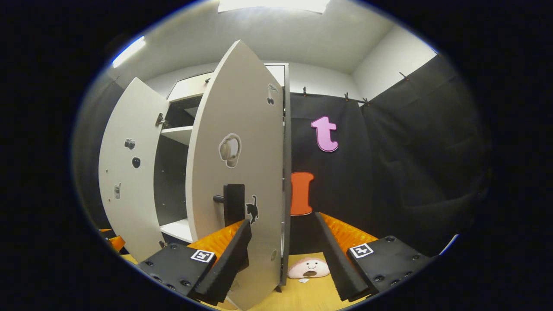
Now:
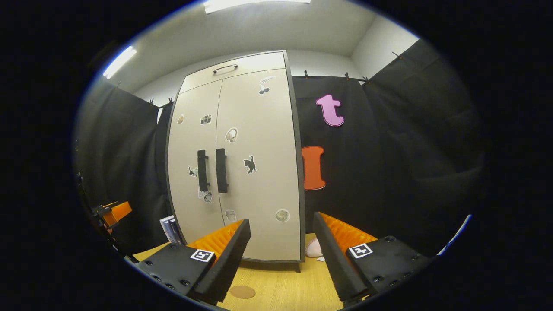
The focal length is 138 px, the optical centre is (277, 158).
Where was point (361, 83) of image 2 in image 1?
[360, 104]
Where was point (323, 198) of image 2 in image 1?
[308, 223]
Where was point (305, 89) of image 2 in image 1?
[302, 108]
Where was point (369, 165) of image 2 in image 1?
[359, 193]
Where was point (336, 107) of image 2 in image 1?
[331, 131]
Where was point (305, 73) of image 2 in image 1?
[303, 90]
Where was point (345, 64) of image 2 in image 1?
[346, 82]
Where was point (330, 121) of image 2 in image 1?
[323, 145]
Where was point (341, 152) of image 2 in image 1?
[332, 178]
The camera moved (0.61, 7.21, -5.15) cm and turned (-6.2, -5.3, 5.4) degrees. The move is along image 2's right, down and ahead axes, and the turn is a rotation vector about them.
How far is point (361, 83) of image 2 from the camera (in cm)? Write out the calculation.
In image 1: (360, 104)
Lens distortion: too large to triangulate
Depth ≈ 93.6 cm
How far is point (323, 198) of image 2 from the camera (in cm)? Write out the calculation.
In image 1: (308, 223)
Lens distortion: too large to triangulate
Depth ≈ 85.3 cm
